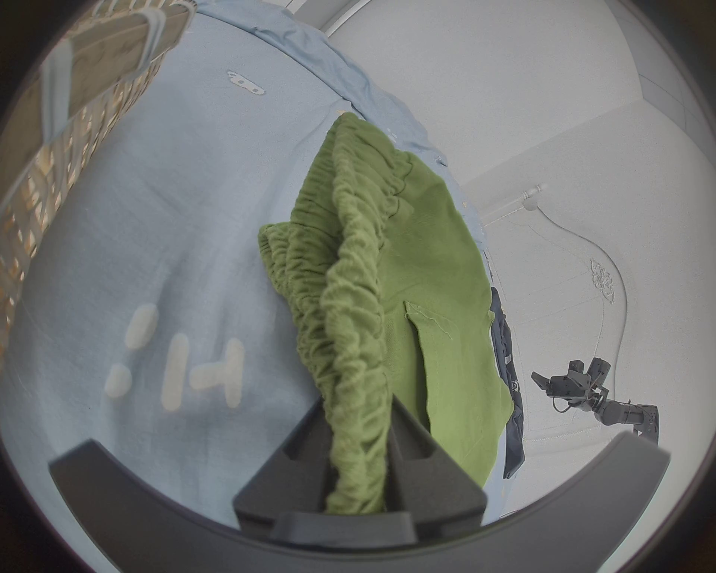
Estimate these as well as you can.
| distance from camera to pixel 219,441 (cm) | 4.8 |
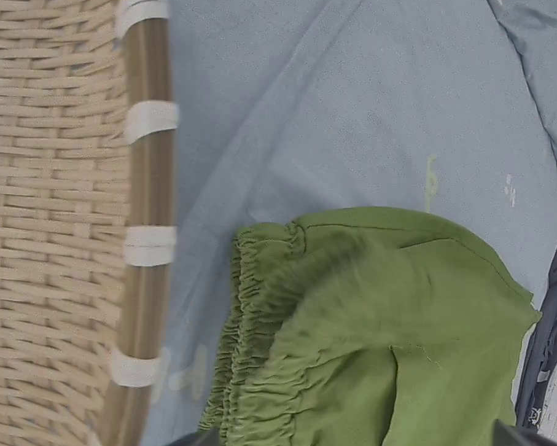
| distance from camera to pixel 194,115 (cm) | 14.1 |
